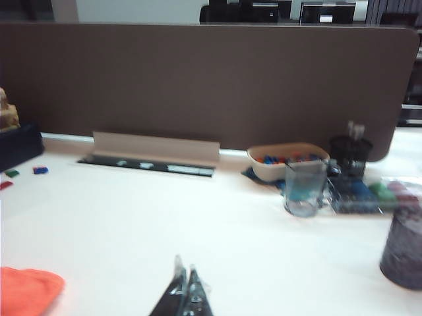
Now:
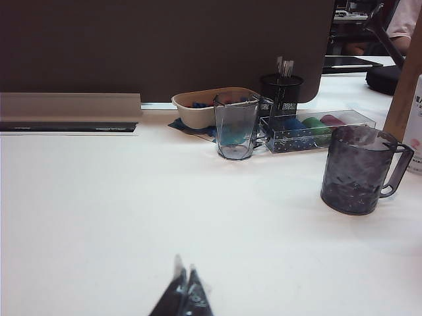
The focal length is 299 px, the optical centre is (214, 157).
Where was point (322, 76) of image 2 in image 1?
[396, 132]
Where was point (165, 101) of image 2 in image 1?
[240, 148]
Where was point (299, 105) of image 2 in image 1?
[368, 163]
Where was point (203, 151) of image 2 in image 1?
[271, 204]
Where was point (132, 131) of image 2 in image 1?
[210, 176]
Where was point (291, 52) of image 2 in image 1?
[362, 117]
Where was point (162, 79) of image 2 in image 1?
[239, 131]
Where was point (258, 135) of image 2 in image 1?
[324, 195]
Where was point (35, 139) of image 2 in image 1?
[135, 176]
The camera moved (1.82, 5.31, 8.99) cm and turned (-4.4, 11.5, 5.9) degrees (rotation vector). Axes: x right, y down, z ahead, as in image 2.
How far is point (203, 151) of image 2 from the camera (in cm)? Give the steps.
Same point in image 1: (271, 204)
Lens distortion: small
Corrected for the turn = (271, 204) rotated by (4.4, -11.5, -5.9) degrees = (213, 177)
Disparity in y = 177 − 151 = 26 px
Pixels from centre = 177 − 157 = 20 px
Depth = (focal length × move down − pixels from centre × move ahead) ÷ disparity = (299 × 5.31 − 20 × 8.99) ÷ 26 = (1587.69 − 179.8) ÷ 26 = 1407.89 ÷ 26 = 54.1 cm
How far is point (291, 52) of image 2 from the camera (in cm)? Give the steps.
Same point in image 1: (362, 117)
Lens distortion: small
Corrected for the turn = (362, 117) rotated by (4.4, -11.5, -5.9) degrees = (289, 86)
Disparity in y = 86 − 52 = 34 px
Pixels from centre = 86 − 157 = -71 px
Depth = (focal length × move down − pixels from centre × move ahead) ÷ disparity = (299 × 5.31 − (-71) × 8.99) ÷ 34 = (1587.69 − (-638.29)) ÷ 34 = 2225.98 ÷ 34 = 65.5 cm
